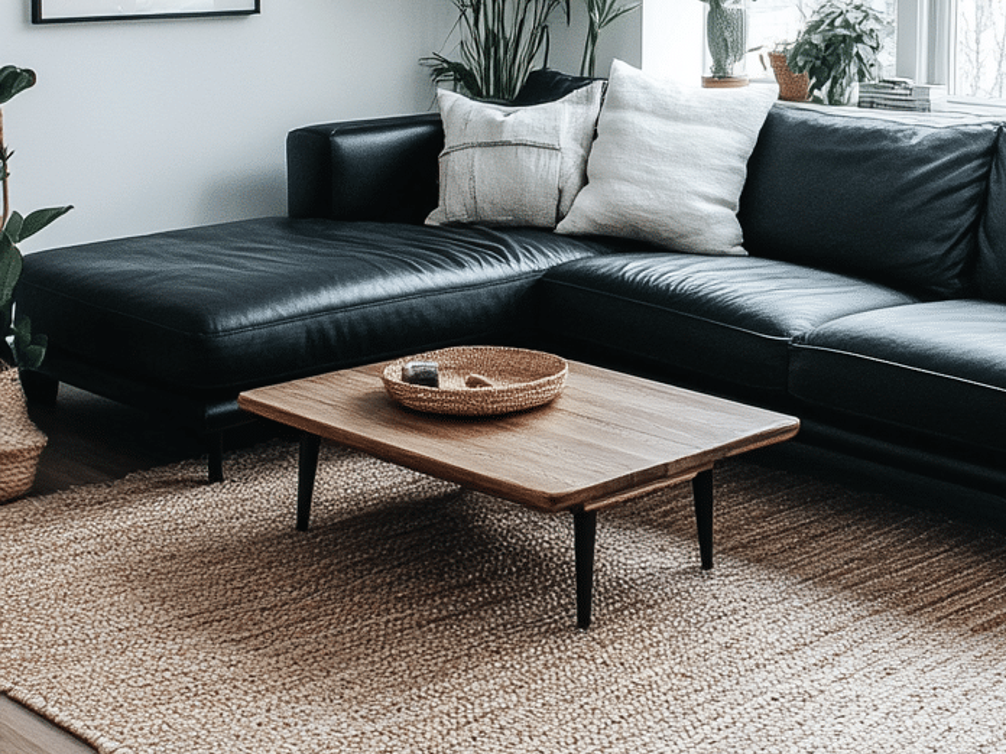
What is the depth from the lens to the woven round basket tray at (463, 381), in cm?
336.7
